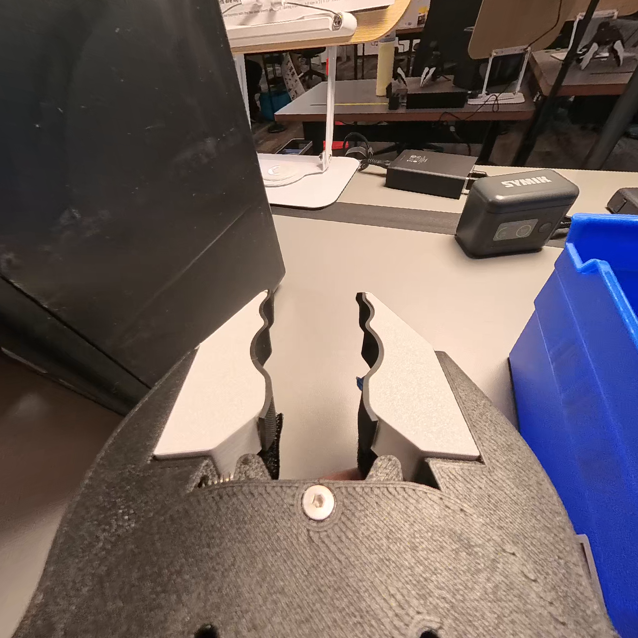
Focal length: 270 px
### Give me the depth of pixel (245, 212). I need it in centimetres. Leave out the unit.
18.0

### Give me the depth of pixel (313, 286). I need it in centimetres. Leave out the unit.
26.2

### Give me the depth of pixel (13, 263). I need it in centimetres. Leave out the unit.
8.2

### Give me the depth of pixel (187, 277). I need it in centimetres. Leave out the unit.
14.6

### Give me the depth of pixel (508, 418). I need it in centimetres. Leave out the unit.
16.9

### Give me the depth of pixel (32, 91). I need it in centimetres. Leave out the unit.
7.8

